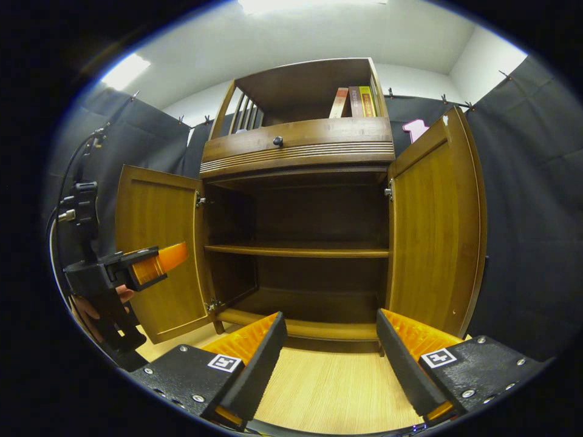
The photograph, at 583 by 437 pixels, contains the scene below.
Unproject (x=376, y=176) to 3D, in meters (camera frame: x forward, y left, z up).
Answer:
(0.482, -0.229, 0.131)

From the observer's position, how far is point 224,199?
0.71 meters

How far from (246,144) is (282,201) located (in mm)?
427

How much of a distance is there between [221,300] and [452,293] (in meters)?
0.70

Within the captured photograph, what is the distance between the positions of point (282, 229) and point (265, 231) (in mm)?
88

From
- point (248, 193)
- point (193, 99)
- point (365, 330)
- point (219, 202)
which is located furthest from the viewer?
point (193, 99)

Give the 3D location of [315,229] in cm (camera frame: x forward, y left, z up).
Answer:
(86.2, -10.7, -5.7)

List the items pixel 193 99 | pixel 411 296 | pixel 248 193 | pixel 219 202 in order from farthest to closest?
1. pixel 193 99
2. pixel 248 193
3. pixel 219 202
4. pixel 411 296

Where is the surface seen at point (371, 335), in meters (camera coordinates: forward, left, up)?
(0.437, -0.220, -0.395)

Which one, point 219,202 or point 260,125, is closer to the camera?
point 219,202

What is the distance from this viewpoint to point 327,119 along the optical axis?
1.528ft

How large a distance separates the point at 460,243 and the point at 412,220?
0.15m

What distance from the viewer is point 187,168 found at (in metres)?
1.31

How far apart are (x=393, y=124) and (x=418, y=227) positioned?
0.94 meters

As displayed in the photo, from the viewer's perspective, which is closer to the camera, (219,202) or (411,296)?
(411,296)

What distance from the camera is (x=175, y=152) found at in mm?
1234

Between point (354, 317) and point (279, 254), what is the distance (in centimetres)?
37.9

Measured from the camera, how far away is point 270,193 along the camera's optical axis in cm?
94.0

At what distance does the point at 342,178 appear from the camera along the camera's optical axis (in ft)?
1.74

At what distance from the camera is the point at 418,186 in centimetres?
25.0

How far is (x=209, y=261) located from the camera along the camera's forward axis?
61.1 cm

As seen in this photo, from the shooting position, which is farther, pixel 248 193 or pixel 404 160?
pixel 248 193

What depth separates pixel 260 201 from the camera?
0.95 meters
